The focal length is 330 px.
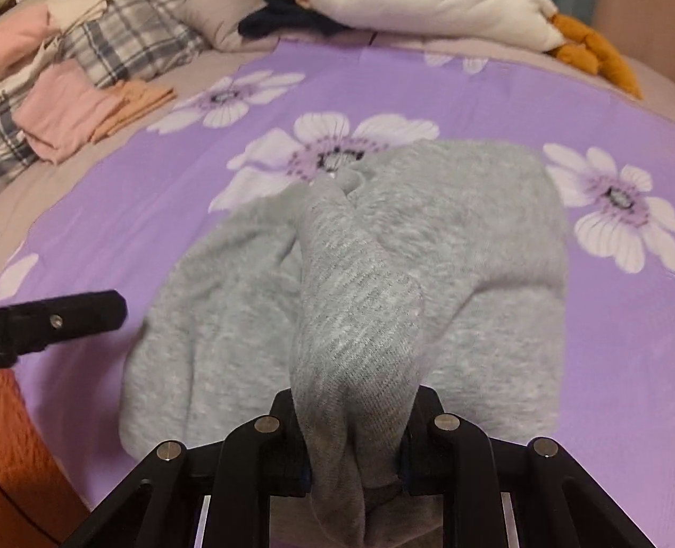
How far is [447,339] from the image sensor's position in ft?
0.392

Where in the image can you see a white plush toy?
(436, 0)

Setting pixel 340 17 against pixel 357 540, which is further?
pixel 340 17

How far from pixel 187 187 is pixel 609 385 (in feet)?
1.289

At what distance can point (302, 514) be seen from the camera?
8.6 cm

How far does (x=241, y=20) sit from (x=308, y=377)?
845 millimetres

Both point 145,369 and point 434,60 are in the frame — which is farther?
point 434,60

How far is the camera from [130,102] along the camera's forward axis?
0.482 m

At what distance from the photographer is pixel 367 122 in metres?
0.367

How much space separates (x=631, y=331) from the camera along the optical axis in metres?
0.170

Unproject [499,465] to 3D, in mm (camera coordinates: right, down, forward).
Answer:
(39, 46, 63)

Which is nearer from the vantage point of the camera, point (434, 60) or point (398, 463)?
point (398, 463)

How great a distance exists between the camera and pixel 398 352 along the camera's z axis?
7.4 cm

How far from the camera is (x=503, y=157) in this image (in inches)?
5.96

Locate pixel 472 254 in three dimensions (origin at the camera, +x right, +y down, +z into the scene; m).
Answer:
(0.054, -0.008, 0.124)

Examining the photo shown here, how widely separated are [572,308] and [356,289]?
19.4 centimetres

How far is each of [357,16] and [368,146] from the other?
384 mm

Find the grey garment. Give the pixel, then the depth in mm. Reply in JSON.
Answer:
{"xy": [356, 286], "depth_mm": 85}

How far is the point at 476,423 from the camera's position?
0.329ft
